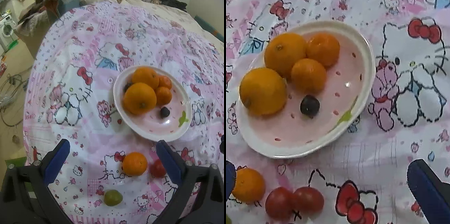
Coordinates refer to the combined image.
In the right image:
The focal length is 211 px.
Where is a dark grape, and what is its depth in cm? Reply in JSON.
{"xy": [310, 106], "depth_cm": 24.2}
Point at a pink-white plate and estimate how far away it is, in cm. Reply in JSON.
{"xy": [360, 87], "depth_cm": 22.5}
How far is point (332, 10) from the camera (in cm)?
29.7
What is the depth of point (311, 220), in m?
0.195
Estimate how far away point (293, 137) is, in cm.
24.6
